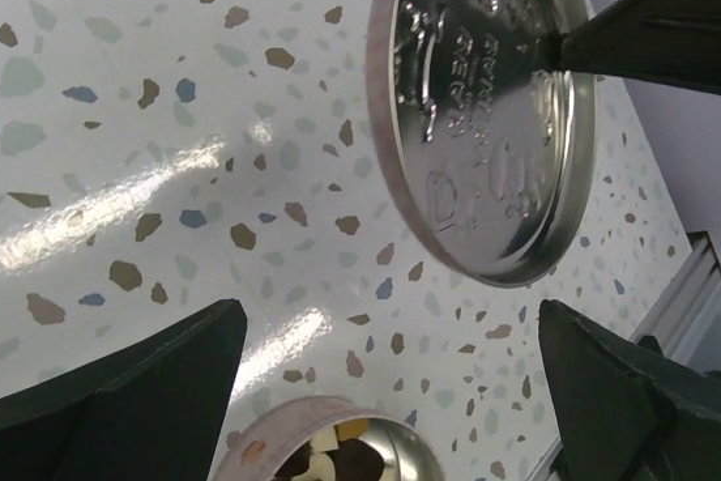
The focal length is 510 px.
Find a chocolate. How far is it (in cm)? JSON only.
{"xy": [358, 463], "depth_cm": 32.2}
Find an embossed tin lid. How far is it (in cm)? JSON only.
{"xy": [485, 132], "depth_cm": 18.6}
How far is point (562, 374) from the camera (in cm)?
12.6
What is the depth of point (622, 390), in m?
0.09
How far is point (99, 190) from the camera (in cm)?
28.5
